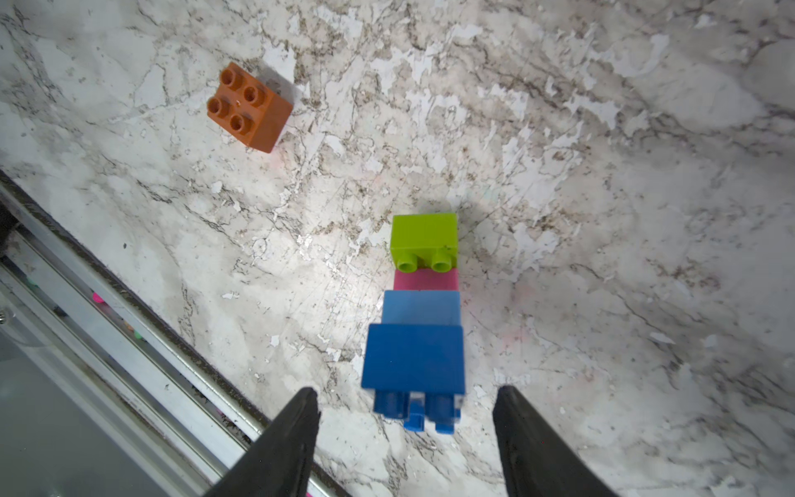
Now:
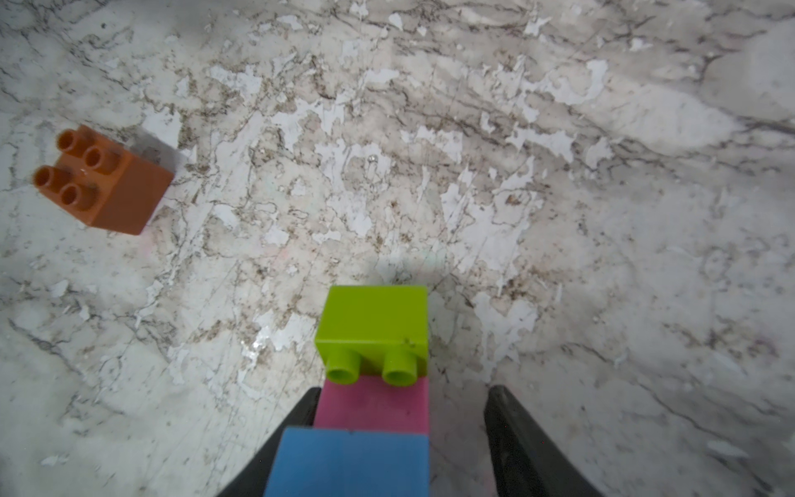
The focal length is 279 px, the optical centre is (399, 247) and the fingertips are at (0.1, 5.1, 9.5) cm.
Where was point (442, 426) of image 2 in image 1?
[480, 305]
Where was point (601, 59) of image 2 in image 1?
[665, 34]
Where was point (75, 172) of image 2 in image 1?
[232, 102]
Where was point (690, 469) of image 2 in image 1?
[634, 346]
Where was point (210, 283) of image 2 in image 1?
[325, 195]
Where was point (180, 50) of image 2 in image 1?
out of view
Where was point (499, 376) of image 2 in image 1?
[523, 279]
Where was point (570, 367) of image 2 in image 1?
[573, 279]
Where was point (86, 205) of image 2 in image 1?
[244, 130]
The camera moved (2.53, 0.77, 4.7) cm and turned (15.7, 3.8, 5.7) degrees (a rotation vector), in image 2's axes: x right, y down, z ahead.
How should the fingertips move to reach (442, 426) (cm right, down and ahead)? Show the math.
Match in image 1: (480, 305)
Lens distortion: small, but non-square pixels can throw off triangulation
Depth by eye ≈ 10.3 cm
Right of the camera ≈ 1.6 cm
Down from the camera ≈ 6.2 cm
From the fingertips = (right, down, depth) − fingertips = (1.6, 6.2, 10.3) − (0.1, 5.1, 9.5) = (1.5, 1.1, 0.8) cm
Is that point where the fingertips would close? maybe
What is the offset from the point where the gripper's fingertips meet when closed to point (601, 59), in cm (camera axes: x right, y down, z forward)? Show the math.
Match in image 1: (665, 34)
Lens distortion: small
Without the rotation = (665, 34) rotated by (-15.7, -3.8, -5.7) degrees = (582, 125)
Parallax in y = 125 − 59 = 66 px
Pixels from centre = 125 − 247 = -122 px
Depth = (focal length × move down − pixels from centre × move ahead) / parallax = (279 × 0.77 − (-122) × 4.7) / 66 = (214.83 − (-573.4)) / 66 = 788.23 / 66 = 11.9 cm
Right of the camera ≈ 8.7 cm
Down from the camera ≈ -7.5 cm
From the fingertips = (right, down, depth) − fingertips = (8.7, -7.5, 11.9) − (0.1, 5.1, 9.5) = (8.6, -12.6, 2.4) cm
Is that point where the fingertips would close? no
